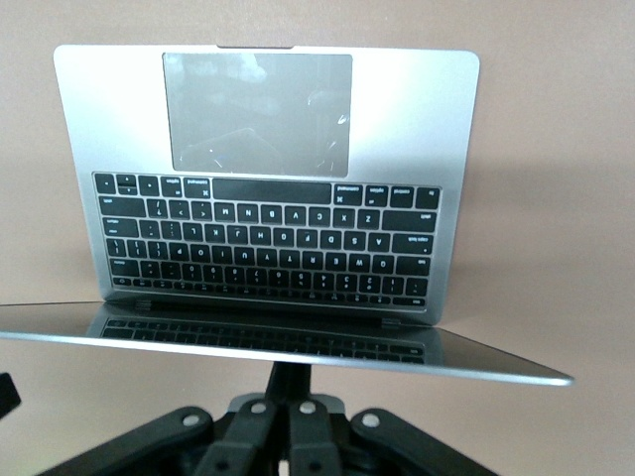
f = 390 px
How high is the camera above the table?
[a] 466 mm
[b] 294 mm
b

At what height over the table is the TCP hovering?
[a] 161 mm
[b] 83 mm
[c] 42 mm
a

